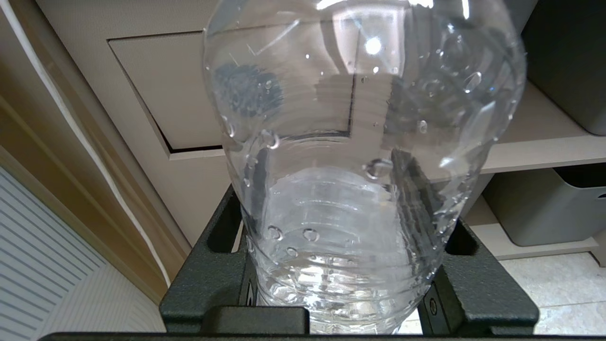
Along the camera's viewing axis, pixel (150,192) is 55.9 cm out.
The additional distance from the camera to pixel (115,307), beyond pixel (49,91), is 23.2 cm.
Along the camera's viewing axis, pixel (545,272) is 92.3 cm out.
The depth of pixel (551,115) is 72.0 cm.
